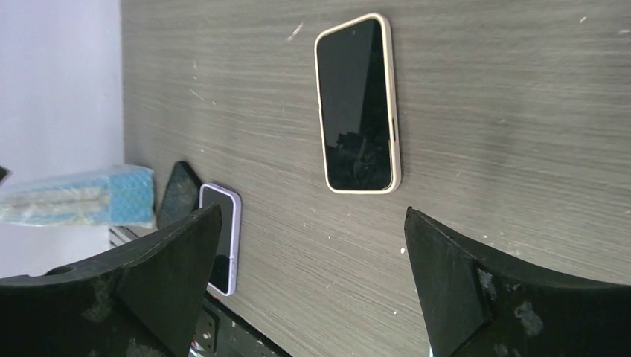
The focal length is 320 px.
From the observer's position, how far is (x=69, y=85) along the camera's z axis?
1.983ft

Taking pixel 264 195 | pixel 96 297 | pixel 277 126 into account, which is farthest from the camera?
pixel 264 195

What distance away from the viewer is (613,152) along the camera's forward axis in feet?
0.633

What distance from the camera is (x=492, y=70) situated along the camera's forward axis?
0.227 m

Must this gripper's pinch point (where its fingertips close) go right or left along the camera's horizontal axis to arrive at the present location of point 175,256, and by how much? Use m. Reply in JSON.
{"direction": "left", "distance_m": 0.043}

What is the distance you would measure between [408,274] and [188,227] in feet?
0.732

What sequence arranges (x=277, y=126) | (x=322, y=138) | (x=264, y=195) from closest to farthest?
(x=322, y=138), (x=277, y=126), (x=264, y=195)

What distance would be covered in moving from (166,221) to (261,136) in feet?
0.878

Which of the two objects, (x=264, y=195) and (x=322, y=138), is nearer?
(x=322, y=138)

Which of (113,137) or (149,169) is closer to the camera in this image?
(149,169)

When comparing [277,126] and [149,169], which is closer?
[277,126]

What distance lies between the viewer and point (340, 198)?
32.2 cm

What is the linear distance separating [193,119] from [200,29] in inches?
4.82

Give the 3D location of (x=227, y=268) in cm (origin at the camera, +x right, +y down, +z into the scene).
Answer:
(-12.3, 12.1, 43.9)

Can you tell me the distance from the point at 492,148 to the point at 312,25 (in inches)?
8.02

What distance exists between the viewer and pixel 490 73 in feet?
0.747

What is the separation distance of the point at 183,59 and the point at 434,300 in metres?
0.474

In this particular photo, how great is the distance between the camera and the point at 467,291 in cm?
8.9

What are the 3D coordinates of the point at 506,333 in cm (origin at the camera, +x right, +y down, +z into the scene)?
(4.2, 3.4, 7.1)

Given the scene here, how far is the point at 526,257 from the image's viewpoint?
0.749ft

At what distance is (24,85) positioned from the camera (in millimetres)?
557

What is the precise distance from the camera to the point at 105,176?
1.709 ft

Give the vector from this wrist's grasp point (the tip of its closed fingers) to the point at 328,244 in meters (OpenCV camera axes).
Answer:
(0.015, 0.051, 0.189)

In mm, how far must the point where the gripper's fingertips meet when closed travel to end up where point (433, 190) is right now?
151

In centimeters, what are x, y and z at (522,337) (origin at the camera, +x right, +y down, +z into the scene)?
(4.3, 3.3, 6.6)

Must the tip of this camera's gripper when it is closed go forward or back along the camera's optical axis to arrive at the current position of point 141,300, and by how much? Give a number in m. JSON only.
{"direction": "back", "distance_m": 0.065}

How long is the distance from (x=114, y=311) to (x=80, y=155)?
0.723 meters
